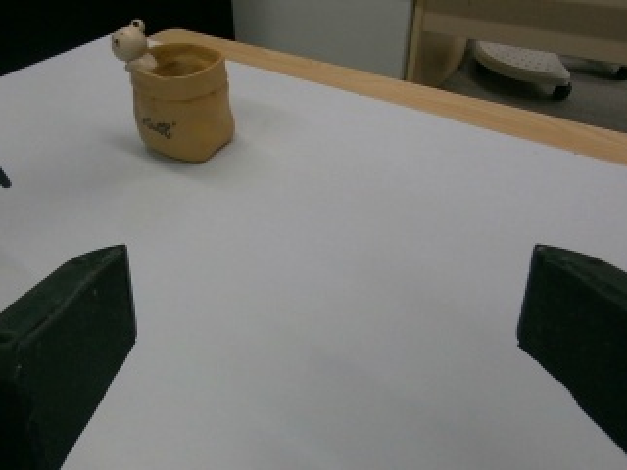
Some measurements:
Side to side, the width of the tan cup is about 8 cm.
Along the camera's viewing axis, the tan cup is 34 cm out.
